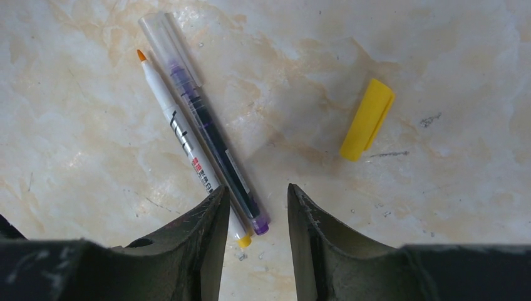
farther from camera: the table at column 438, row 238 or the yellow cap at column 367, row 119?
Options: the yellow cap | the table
the table
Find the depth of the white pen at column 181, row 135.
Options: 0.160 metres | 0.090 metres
0.160 metres
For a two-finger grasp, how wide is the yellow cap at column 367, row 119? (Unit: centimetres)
1.4 centimetres.
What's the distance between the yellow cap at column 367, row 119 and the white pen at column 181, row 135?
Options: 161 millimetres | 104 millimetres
104 millimetres
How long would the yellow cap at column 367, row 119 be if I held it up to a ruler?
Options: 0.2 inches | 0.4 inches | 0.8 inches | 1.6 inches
1.6 inches
